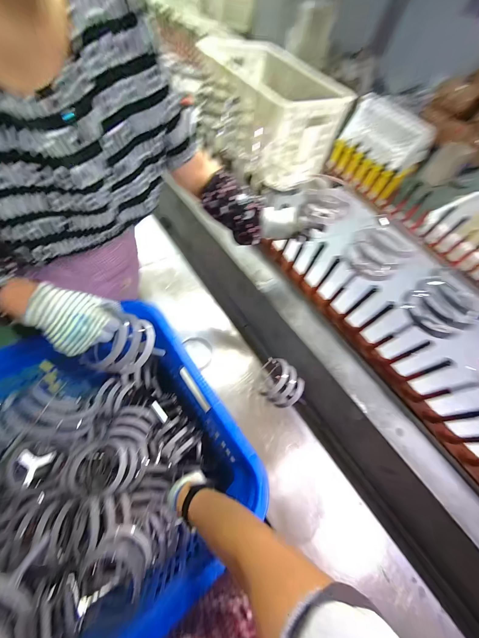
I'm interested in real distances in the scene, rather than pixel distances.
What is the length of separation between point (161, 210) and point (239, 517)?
102.2 cm

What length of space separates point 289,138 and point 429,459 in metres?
1.010

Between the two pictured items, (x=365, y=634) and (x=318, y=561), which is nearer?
(x=365, y=634)

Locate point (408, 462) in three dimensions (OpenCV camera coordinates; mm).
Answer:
(370, 314, 516)

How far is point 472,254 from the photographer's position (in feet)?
3.043

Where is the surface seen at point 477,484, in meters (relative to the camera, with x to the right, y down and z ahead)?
(0.504, 0.352, 0.501)

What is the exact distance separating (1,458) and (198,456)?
0.460m

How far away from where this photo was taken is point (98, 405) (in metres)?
0.703

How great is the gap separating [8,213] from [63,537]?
67.4 cm

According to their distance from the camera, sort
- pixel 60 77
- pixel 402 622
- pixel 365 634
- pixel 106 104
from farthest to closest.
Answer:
pixel 402 622 > pixel 106 104 > pixel 60 77 > pixel 365 634

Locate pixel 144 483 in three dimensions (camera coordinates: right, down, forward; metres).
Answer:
(-0.285, 0.492, 0.706)

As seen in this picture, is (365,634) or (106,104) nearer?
(365,634)

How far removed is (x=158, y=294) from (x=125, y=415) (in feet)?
1.302

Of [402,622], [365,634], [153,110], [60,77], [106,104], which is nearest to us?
[365,634]

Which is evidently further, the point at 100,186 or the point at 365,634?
the point at 100,186

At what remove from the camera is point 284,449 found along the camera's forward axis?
0.649m

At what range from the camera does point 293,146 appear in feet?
2.769

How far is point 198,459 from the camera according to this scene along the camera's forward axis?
0.677m

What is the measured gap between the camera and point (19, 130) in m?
0.264

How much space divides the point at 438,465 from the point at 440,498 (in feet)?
0.199

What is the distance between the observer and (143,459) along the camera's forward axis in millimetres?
617

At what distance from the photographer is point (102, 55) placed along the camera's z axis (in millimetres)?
305

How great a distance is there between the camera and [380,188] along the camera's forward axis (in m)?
1.021
